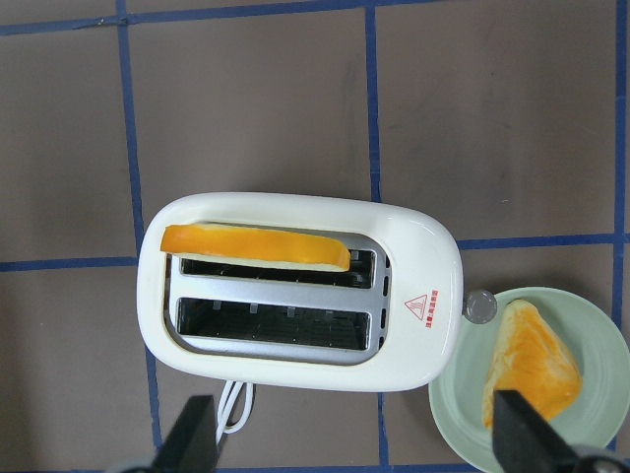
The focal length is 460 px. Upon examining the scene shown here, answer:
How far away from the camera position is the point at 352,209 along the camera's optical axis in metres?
0.305

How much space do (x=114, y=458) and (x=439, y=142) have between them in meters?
0.488

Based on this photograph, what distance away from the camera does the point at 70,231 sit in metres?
0.479

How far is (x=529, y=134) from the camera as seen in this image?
1.468 ft

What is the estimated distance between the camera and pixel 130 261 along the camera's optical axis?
48.1 centimetres

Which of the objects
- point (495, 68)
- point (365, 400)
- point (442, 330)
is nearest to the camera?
point (442, 330)

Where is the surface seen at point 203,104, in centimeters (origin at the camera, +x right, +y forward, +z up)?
(-11.4, 45.9, 13.2)

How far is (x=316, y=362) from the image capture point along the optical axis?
312mm

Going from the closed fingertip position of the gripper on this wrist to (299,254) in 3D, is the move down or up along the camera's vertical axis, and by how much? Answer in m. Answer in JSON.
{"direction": "up", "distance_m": 0.048}

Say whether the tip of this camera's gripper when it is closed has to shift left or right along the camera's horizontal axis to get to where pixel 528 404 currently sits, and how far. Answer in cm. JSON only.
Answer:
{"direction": "right", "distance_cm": 5.0}

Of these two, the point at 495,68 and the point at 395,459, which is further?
the point at 395,459

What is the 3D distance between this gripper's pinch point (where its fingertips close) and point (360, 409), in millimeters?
352

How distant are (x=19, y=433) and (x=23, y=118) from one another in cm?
34.5

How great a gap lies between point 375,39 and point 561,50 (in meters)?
0.178

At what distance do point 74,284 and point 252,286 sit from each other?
0.912ft

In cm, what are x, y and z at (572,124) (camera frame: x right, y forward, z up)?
(24.9, 44.5, 10.9)

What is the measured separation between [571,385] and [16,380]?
22.59 inches

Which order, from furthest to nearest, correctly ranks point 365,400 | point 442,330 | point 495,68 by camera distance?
point 365,400, point 495,68, point 442,330

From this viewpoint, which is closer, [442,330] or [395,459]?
[442,330]

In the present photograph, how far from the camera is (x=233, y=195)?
31.6 cm

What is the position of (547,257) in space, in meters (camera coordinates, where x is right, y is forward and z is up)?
(0.232, 0.460, -0.021)

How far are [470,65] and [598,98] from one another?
0.129 m

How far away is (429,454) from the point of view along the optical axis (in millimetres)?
489

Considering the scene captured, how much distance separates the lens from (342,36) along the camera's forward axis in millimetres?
445

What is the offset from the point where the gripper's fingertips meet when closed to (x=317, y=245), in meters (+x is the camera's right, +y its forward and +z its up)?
(-0.012, 0.074, 0.053)

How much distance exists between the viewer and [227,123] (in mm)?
459

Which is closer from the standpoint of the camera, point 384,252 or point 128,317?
point 384,252
